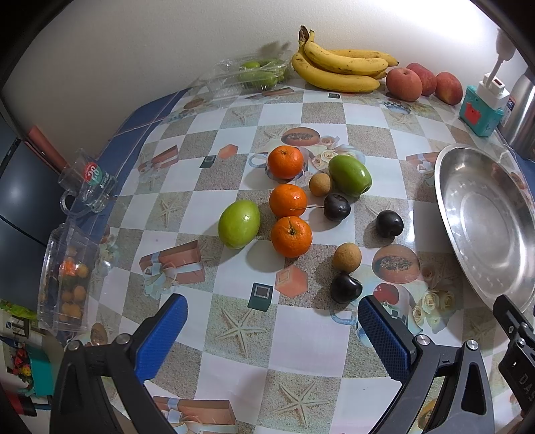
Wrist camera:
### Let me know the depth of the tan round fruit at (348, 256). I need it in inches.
6.3 in

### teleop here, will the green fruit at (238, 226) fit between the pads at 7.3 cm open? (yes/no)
yes

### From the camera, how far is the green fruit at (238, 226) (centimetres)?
17.8 cm

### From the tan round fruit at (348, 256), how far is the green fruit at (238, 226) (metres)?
0.097 m

